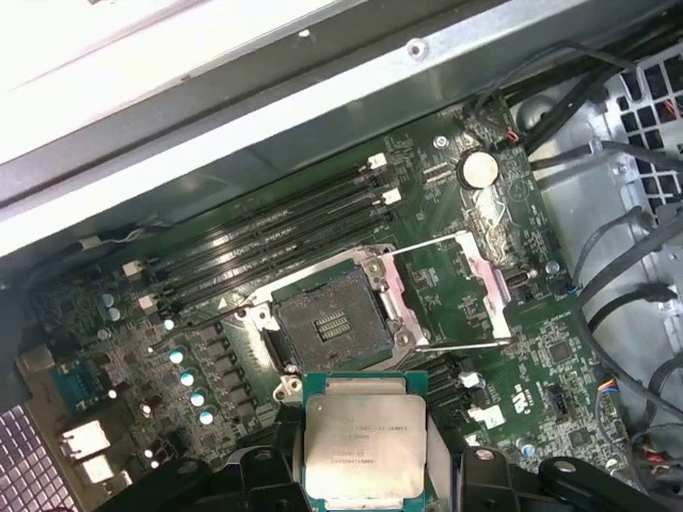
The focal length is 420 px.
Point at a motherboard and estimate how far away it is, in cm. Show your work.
Position in the image: (349, 280)
Edges: (63, 399), (570, 279)
Size in the image = sqrt((570 - 63)^2 + (399 - 279)^2) = 521 px
Physical size: about 31.1 cm
Distance = focal length * physical size / size in the image = 420 * 31.1 / 521 = 25.1 cm
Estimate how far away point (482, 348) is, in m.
0.260
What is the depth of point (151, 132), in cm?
9.6
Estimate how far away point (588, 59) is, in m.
0.252
